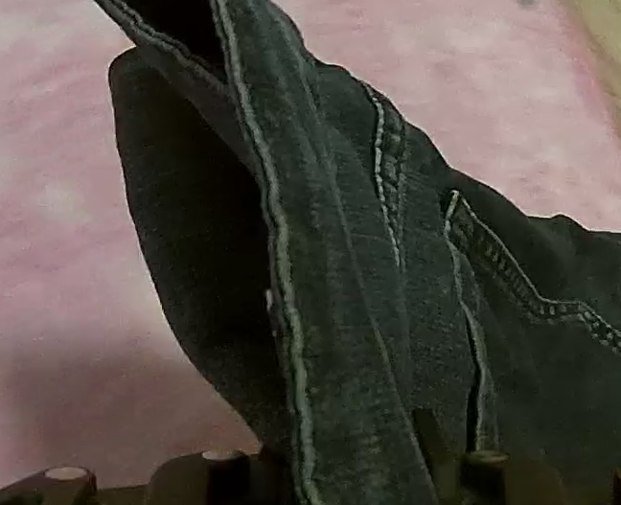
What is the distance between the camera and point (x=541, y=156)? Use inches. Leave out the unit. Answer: 27.4
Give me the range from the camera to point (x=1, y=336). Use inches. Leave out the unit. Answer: 11.4
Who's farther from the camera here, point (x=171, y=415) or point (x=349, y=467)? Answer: point (x=171, y=415)
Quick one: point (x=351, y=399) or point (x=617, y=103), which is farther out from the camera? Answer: point (x=617, y=103)
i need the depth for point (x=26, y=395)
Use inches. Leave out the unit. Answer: 11.3
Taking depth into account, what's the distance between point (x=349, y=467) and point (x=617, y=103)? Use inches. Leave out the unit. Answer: 35.2
